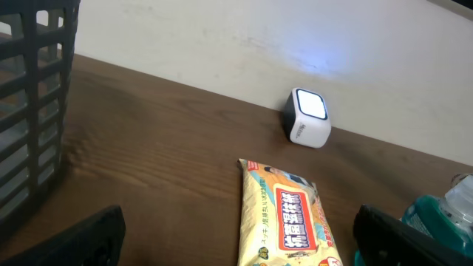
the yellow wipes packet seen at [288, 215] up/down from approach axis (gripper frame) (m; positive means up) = -0.140
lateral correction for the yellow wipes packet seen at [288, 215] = right
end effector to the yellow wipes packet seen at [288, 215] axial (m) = 0.142
